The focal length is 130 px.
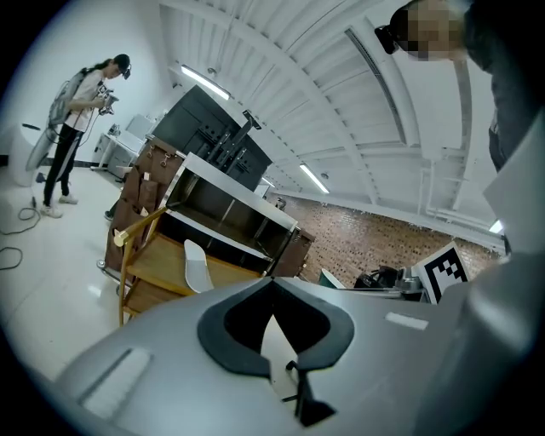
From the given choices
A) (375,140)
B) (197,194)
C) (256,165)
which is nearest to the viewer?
(197,194)

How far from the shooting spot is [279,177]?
539.5 centimetres

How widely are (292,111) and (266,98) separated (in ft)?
1.90

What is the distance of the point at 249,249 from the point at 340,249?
120.14 inches

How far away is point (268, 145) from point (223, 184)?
12.158 feet

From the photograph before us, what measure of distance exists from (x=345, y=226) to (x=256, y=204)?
337.0cm

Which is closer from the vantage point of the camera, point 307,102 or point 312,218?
point 307,102

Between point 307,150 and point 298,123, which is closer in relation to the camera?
point 298,123

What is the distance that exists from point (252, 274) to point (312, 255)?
3173mm

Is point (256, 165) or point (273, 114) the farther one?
point (273, 114)

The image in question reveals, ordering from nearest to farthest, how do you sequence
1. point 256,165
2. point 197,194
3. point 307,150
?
point 197,194 < point 256,165 < point 307,150

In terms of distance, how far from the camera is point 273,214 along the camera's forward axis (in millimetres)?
771

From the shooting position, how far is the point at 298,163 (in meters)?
3.83

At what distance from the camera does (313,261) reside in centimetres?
343.4

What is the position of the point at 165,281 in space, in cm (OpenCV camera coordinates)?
(-33.9, 20.5, 31.2)

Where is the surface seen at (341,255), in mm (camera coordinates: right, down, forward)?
(1747, 982, 2995)

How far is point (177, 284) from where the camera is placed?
347mm

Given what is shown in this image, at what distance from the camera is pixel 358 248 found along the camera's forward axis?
2784 mm

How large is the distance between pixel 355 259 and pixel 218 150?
3.39 meters

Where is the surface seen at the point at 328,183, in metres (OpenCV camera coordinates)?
(1.843, -1.107, 4.003)

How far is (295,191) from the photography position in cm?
523.0

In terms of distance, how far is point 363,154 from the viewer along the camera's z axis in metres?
2.10

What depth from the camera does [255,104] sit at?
2.29 meters
